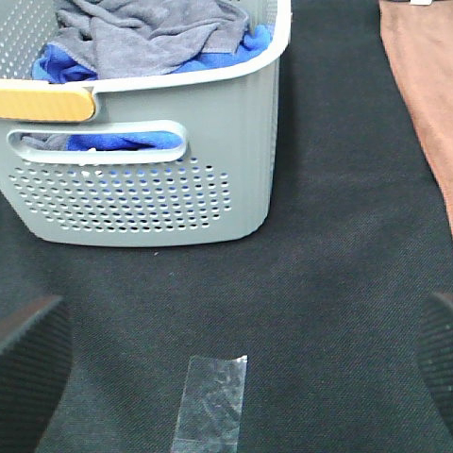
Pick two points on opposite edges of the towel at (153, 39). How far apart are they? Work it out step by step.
True size ≈ 20.6 cm
Endpoints: (53, 39), (242, 39)
Apparent size = 242 - 53 = 189 px
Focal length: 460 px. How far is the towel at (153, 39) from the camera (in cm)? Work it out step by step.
Distance = focal length · true size / apparent size = 460 · 20.6 / 189 = 50.1 cm
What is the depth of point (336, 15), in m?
0.680
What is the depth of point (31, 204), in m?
0.384
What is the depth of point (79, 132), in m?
0.303
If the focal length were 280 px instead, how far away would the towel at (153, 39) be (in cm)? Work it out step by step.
Distance = focal length · true size / apparent size = 280 · 20.6 / 189 = 30.5 cm
